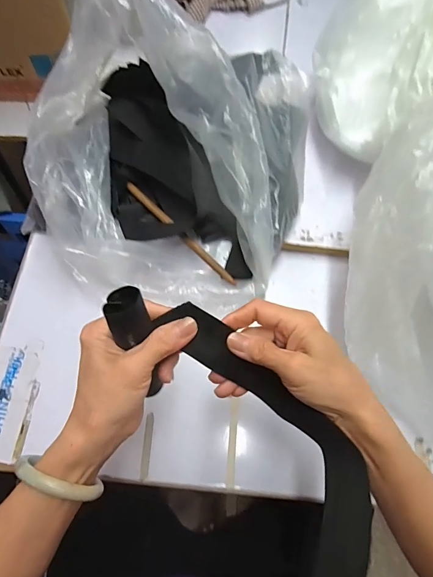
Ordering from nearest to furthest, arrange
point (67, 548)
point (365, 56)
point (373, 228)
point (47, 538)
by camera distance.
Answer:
point (47, 538)
point (373, 228)
point (67, 548)
point (365, 56)

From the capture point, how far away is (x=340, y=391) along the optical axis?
260mm

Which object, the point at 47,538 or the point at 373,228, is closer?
the point at 47,538

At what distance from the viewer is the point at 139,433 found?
42.6 cm

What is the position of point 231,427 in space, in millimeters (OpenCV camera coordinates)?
(18, 174, 433)

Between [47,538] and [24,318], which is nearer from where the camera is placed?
[47,538]

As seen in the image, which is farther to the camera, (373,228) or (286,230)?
(286,230)

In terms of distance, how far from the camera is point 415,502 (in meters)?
0.258

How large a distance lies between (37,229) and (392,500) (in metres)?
0.568

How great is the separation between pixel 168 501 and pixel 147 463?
16.1 cm

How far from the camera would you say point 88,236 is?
45.9 centimetres

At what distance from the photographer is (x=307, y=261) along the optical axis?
0.535m

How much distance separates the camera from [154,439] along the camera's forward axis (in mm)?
426

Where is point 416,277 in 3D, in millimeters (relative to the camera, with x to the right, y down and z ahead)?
(183, -8, 336)

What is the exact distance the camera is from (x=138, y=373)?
24.9 centimetres

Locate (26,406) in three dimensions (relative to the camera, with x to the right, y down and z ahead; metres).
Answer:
(-0.247, 0.153, 0.442)

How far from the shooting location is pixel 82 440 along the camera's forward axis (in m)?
0.237

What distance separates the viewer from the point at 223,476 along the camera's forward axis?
1.348ft

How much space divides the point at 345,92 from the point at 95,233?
385 mm

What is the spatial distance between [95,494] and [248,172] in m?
0.398

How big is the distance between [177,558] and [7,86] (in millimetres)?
950

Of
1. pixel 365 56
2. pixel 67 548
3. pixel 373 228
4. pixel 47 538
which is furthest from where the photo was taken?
pixel 365 56
